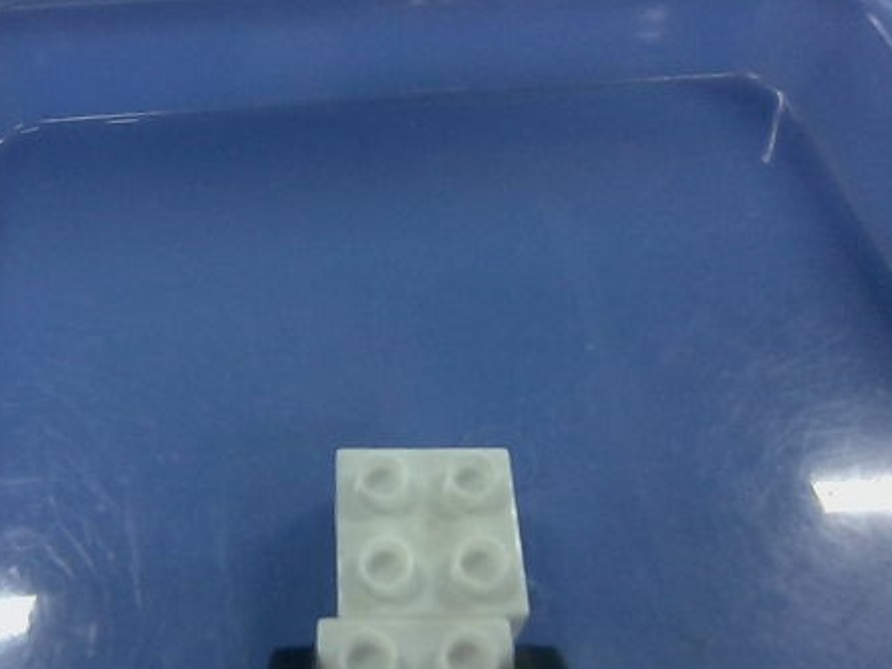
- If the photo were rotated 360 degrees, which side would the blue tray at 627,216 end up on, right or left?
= right
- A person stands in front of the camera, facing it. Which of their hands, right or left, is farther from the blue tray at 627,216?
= right
